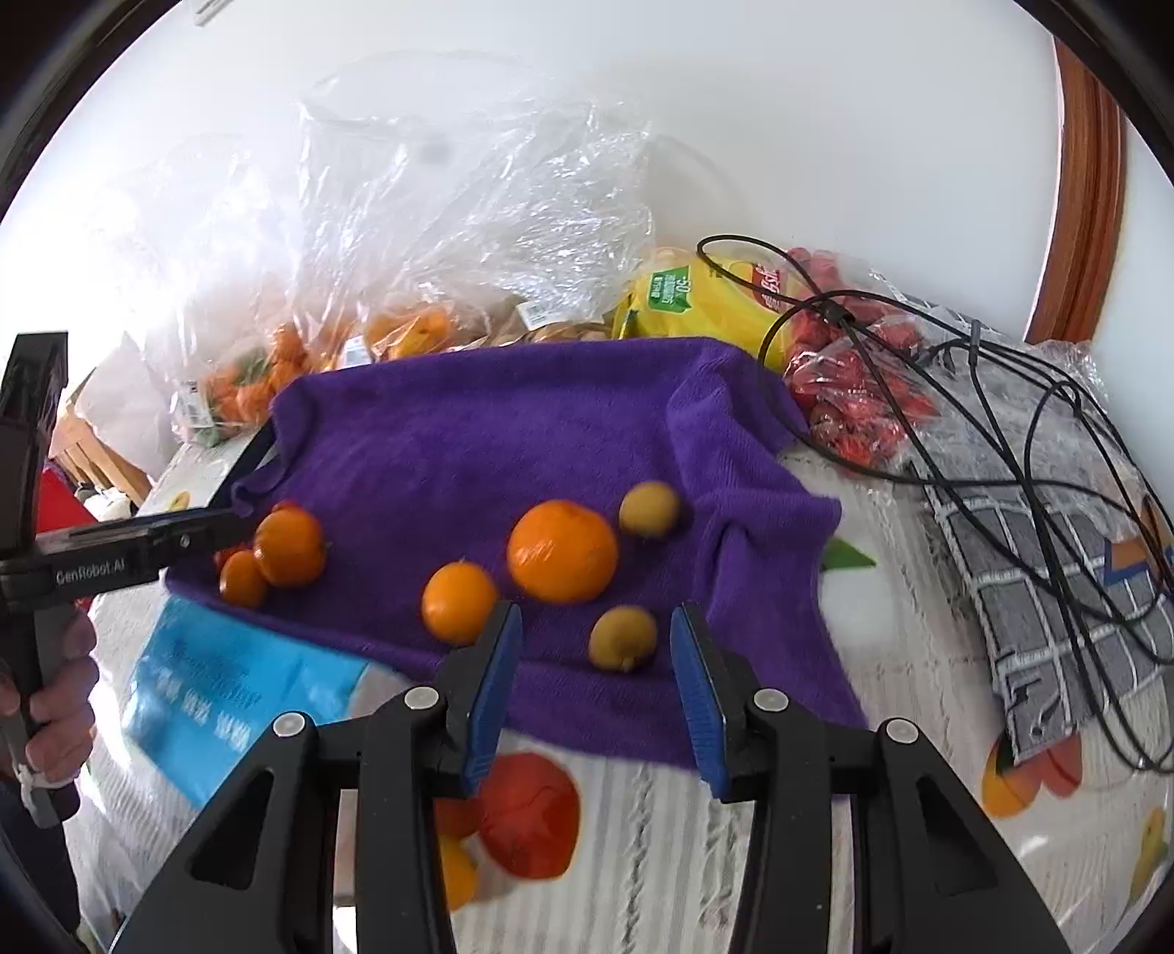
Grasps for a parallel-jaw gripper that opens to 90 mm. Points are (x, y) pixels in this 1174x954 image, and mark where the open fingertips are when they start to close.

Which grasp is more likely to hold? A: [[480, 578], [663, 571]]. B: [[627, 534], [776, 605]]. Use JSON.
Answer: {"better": "A", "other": "finger_hits_object"}

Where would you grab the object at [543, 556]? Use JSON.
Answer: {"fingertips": [[491, 577], [650, 560]]}

